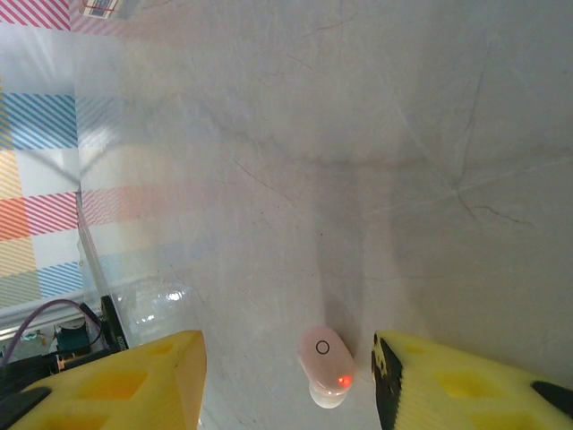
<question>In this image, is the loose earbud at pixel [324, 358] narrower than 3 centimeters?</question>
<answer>yes</answer>
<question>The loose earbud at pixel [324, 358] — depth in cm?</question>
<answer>approximately 10.7 centimeters</answer>
